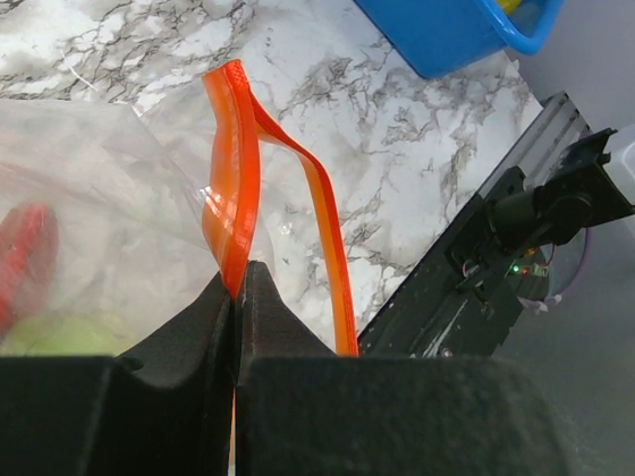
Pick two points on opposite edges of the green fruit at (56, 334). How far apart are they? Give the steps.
Physical size ≈ 7.0 cm
Edge pixels: (6, 334), (126, 334)
Size in the image = 126 − 6 = 120 px
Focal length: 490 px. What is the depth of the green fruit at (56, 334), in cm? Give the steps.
Distance from the camera = focal length × physical size / size in the image = 490 × 7.0 / 120 = 28.6 cm
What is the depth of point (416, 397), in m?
0.03
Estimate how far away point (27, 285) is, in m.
0.30
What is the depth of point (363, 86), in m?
0.53
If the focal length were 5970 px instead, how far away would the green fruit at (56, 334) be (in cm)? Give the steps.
Distance from the camera = focal length × physical size / size in the image = 5970 × 7.0 / 120 = 348.2 cm
